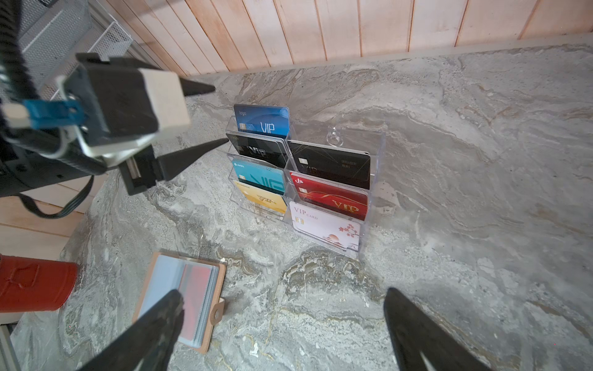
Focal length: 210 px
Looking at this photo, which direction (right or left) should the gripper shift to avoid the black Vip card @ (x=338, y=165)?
left
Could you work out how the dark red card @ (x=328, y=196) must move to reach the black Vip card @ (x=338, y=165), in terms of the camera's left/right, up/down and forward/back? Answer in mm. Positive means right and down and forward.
7, -31, -15
